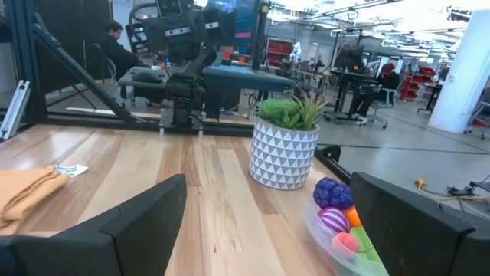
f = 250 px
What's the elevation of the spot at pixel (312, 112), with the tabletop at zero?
Its height is 150 mm.

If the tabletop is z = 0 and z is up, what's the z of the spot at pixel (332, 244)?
It's 46 mm up.

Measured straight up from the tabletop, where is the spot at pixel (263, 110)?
Its height is 136 mm.

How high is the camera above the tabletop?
It's 252 mm up.

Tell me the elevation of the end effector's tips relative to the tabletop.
I'd estimate 198 mm.

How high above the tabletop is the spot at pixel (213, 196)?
Its height is 0 mm.

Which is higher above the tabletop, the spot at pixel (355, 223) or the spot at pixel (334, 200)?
It's the spot at pixel (334, 200).

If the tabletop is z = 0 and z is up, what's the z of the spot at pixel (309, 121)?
Its height is 131 mm.

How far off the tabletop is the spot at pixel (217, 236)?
It's 0 mm up.

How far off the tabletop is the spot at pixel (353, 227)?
It's 41 mm up.

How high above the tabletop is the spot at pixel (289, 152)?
It's 81 mm up.

